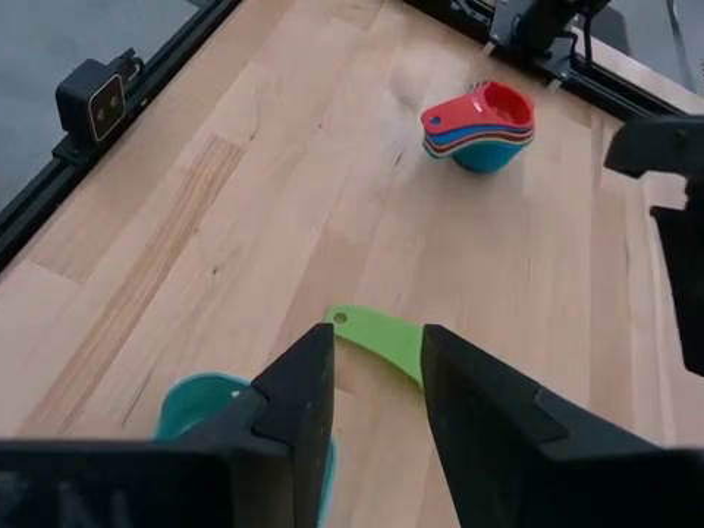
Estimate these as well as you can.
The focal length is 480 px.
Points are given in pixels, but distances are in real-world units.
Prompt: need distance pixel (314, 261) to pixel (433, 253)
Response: 4.9 inches

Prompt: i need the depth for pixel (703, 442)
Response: 18.7 inches

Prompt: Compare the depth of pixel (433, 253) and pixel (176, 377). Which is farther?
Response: pixel (433, 253)

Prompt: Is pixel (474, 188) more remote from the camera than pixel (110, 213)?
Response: yes

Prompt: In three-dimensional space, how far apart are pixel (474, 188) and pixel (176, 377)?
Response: 14.4 inches

